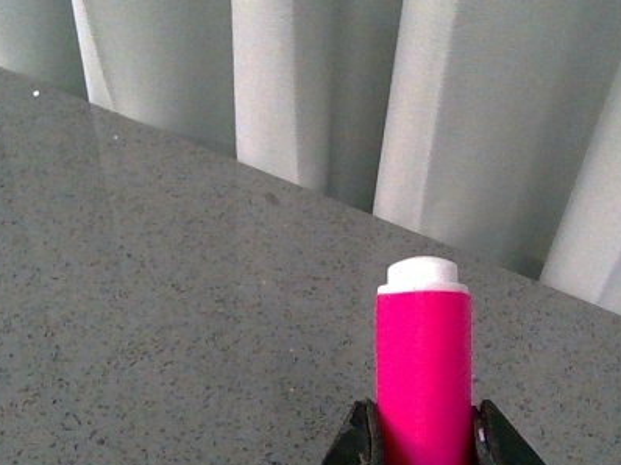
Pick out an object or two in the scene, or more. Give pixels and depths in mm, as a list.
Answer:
- magenta barrel (422, 414): 85 mm

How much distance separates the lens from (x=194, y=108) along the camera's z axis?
52.4cm

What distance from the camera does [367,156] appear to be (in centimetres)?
45.8

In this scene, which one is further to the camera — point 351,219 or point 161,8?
point 161,8

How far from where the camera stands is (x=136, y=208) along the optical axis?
42.6cm

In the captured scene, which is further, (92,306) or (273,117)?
(273,117)

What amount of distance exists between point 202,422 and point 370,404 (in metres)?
0.21

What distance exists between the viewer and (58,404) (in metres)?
0.29

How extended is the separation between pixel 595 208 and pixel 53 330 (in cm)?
30.8

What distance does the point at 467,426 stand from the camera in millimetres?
86

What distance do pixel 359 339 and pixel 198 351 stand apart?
0.283ft

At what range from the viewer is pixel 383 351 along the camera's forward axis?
0.298 ft

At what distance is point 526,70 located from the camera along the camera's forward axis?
357 mm

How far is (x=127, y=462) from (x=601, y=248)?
0.916 ft

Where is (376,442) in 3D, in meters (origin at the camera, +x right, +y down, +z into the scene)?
(0.009, 0.029, 0.083)

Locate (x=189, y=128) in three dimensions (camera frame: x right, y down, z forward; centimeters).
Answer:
(-10.0, -8.5, 53.4)

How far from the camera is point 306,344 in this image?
1.092 feet

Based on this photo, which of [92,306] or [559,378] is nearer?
[559,378]
